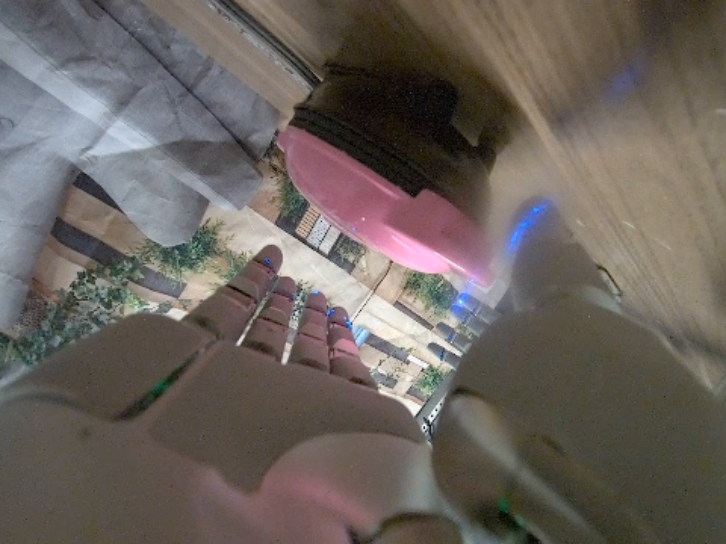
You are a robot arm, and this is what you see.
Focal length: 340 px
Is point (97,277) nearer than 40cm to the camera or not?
No
